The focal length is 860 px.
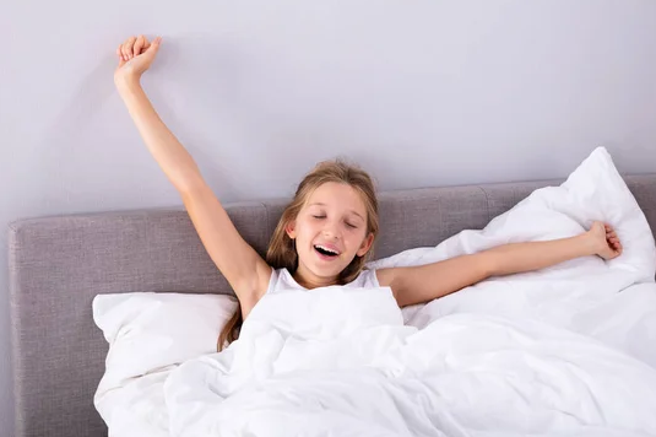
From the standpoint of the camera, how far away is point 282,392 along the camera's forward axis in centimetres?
145

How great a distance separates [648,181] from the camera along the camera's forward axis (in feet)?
7.79

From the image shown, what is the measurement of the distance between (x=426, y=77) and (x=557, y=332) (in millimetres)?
779

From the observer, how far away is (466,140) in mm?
2273

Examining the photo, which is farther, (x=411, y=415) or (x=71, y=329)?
(x=71, y=329)

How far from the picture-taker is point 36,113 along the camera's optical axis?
186 cm

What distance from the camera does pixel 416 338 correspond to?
171 cm

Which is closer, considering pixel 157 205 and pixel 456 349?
pixel 456 349

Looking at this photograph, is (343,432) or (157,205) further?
(157,205)

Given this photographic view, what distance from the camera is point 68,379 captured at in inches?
72.8

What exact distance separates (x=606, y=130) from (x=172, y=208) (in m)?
1.26

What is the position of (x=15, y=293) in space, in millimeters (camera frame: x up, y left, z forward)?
(-157, 652, 1804)

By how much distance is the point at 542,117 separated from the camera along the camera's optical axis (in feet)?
7.71

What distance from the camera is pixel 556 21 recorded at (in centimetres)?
232

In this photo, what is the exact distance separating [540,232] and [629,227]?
9.8 inches

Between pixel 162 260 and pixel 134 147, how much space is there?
0.87ft

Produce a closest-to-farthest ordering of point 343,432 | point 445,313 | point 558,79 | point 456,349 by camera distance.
point 343,432, point 456,349, point 445,313, point 558,79

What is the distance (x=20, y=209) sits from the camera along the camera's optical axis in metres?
1.89

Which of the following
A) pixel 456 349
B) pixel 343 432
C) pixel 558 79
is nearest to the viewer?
pixel 343 432

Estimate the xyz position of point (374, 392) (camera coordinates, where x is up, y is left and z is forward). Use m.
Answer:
(-0.30, -0.08, 1.48)

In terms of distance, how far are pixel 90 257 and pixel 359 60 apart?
0.80 metres

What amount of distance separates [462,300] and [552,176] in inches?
23.5

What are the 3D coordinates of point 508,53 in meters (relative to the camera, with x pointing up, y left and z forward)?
(0.44, -0.48, 2.28)
